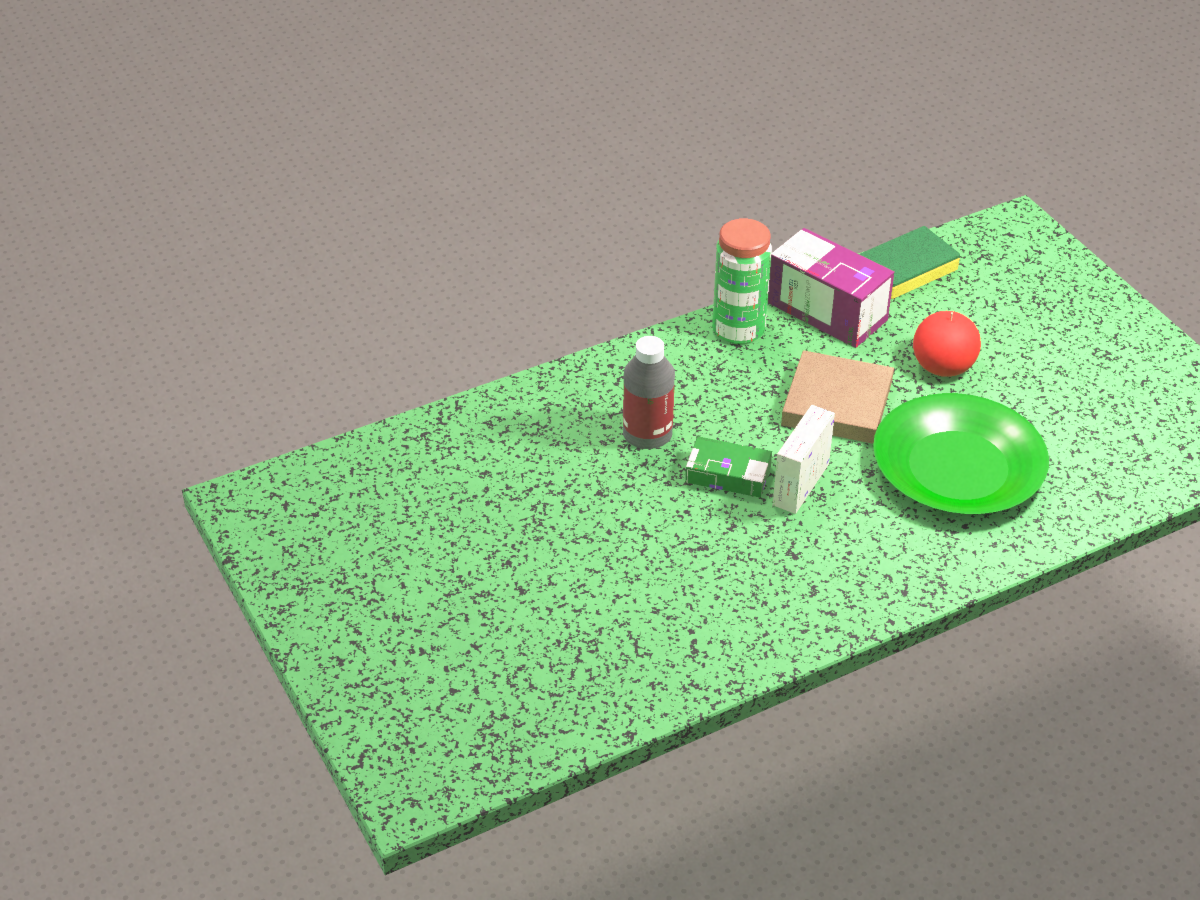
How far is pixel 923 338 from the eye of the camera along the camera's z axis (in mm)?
2222

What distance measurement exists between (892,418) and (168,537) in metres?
1.375

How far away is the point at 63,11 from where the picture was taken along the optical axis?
4.216 m

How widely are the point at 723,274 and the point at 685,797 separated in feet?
2.807

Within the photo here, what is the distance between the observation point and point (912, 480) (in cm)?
212.4

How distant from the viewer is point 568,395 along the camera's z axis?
223.0 cm

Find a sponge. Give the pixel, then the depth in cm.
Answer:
[915,259], 236.9 cm

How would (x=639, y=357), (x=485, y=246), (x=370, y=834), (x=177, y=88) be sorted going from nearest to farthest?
(x=370, y=834) < (x=639, y=357) < (x=485, y=246) < (x=177, y=88)

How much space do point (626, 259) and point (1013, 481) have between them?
1588 millimetres

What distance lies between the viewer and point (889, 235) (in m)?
3.667

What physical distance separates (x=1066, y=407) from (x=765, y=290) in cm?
36.1

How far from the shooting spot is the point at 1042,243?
7.982ft

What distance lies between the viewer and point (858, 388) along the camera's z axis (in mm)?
2206

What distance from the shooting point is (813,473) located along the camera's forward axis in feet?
6.906

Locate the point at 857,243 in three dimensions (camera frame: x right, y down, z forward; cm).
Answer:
(47.3, -37.9, 364.9)

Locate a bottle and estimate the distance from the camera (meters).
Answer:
(648, 396), 2.114 meters

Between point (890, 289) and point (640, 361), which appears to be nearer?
point (640, 361)

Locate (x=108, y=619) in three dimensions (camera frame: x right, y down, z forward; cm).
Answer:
(-73.8, 25.5, 298.4)

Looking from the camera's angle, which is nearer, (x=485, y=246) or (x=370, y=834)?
(x=370, y=834)
